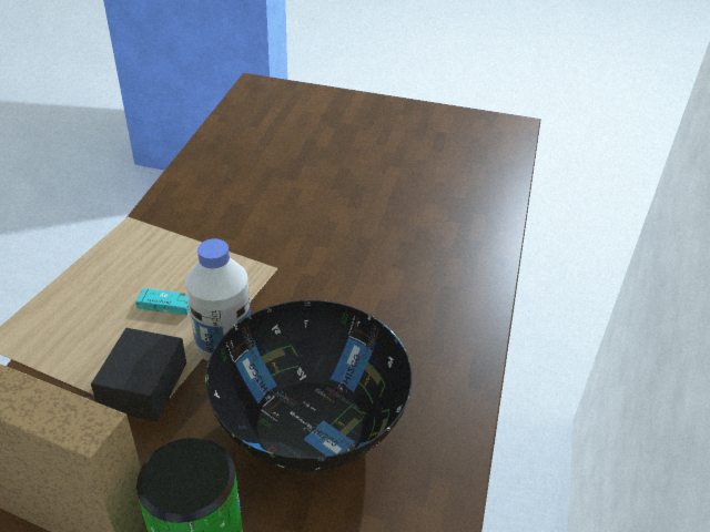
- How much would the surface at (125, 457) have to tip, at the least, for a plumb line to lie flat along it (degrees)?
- ~0°
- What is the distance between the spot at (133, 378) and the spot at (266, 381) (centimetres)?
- ~13.0 centimetres
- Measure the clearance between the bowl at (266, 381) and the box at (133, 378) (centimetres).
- ~6.1 centimetres
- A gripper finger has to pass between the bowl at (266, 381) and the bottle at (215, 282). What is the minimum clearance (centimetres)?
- ~2.0 centimetres
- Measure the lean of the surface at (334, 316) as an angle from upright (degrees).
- ~17°
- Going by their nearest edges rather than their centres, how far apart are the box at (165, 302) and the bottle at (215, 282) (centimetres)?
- ~2.9 centimetres
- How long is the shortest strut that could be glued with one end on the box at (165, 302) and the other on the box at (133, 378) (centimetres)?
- ~6.5 centimetres
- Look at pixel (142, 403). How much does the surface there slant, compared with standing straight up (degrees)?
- ~0°
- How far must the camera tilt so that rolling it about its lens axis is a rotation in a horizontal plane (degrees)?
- ~49°
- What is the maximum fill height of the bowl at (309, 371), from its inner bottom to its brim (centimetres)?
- ~7.7 centimetres
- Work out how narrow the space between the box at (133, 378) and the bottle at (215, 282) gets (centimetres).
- ~1.6 centimetres
